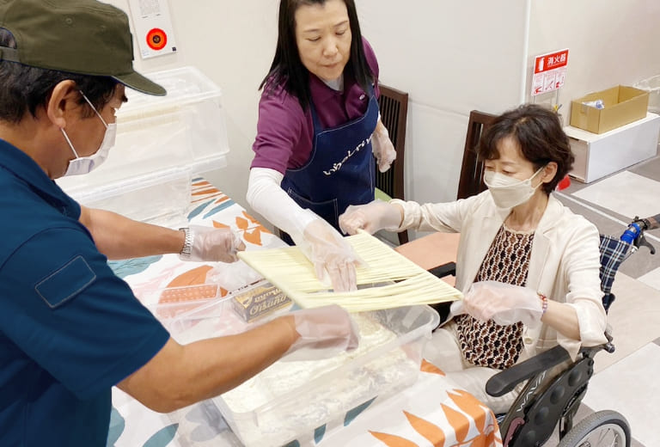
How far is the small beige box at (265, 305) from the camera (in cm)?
158.8
